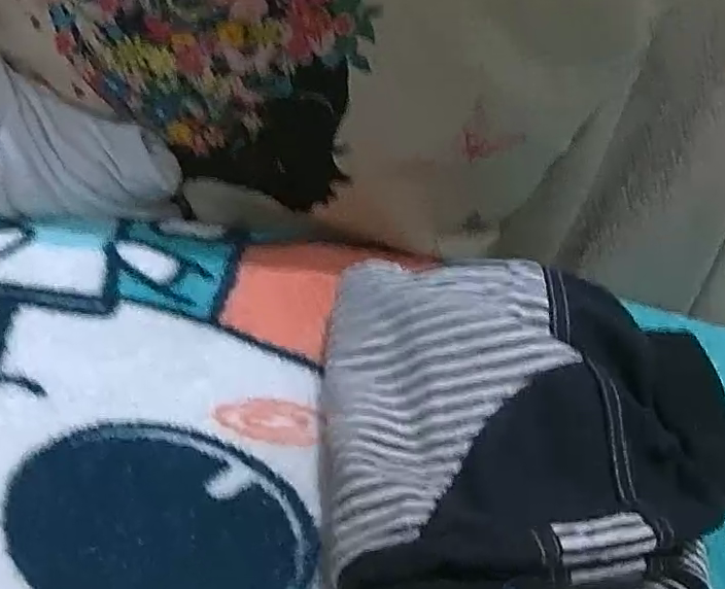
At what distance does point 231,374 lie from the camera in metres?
0.26

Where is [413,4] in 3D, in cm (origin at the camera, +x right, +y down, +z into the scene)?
(2.7, -12.6, 25.5)

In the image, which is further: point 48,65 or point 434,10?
point 48,65

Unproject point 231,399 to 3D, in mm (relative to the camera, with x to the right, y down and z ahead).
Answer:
(-53, 42, 250)

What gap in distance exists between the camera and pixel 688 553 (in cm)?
20.9

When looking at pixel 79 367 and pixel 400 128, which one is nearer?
pixel 79 367

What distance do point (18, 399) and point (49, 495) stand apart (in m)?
0.05

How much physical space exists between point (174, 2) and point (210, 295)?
14.3 cm

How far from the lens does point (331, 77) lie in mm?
278

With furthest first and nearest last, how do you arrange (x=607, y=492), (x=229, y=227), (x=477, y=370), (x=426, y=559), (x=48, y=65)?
(x=229, y=227)
(x=48, y=65)
(x=477, y=370)
(x=607, y=492)
(x=426, y=559)

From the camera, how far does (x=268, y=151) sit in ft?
1.01

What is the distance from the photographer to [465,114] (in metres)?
0.30

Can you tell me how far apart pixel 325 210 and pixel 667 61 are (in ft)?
0.78

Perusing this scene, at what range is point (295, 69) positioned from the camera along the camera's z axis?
0.902 ft

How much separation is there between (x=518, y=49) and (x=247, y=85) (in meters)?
0.13

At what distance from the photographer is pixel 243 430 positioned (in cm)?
23.7

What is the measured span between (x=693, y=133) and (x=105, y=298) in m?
0.37

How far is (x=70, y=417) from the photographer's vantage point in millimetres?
222

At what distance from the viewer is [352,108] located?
29.1 centimetres

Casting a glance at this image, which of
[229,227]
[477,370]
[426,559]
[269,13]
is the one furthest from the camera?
[229,227]

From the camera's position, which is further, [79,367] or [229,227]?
[229,227]

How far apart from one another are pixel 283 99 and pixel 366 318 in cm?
11.1

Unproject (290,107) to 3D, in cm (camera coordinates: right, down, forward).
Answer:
(-3.1, -8.9, 28.9)
